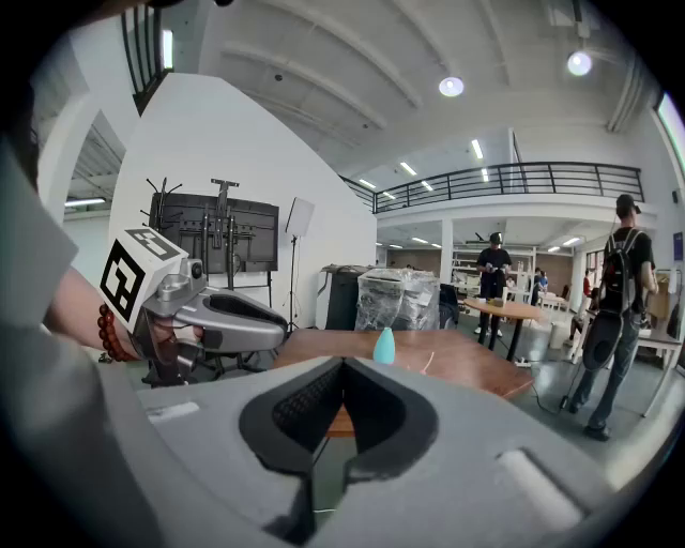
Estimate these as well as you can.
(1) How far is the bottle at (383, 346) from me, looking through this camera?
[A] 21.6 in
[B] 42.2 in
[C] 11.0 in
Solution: A
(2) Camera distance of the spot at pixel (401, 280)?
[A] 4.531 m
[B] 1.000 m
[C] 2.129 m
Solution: B
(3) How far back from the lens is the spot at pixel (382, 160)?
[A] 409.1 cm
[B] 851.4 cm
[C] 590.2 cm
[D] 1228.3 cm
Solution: A
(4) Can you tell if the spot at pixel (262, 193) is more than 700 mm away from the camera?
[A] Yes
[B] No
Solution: A
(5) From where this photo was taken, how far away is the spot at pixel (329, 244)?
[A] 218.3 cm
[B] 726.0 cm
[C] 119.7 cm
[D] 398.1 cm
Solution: A
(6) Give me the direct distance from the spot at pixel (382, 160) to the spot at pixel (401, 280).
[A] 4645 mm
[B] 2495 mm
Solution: A
